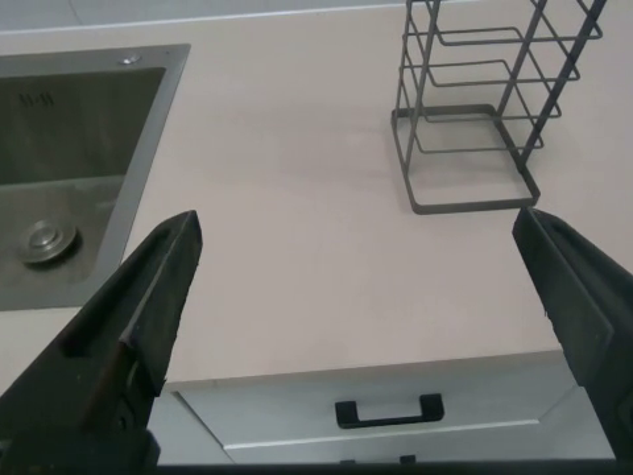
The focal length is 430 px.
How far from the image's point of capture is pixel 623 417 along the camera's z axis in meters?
0.08

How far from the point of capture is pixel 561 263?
10.6 cm

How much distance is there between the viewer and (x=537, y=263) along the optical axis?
11.9cm

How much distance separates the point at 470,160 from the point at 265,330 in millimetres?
283

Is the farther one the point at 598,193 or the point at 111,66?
the point at 111,66

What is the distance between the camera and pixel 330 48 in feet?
2.13

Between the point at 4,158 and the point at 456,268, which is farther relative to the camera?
the point at 4,158

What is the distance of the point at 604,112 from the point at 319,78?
1.171 ft

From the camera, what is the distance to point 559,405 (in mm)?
481

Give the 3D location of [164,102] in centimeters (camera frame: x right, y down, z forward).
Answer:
(-19.6, -17.4, 56.7)

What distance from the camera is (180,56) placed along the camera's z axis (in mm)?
655

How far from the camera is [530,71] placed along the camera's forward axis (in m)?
0.58

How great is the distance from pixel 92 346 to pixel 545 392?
1.577 ft

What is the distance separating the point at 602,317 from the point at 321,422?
422 millimetres

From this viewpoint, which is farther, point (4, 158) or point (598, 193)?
point (4, 158)

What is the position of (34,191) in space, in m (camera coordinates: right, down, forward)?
(-0.487, -0.079, 0.764)

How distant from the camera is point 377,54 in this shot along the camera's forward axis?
2.054 feet

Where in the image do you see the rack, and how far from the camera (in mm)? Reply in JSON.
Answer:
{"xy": [475, 106], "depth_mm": 518}
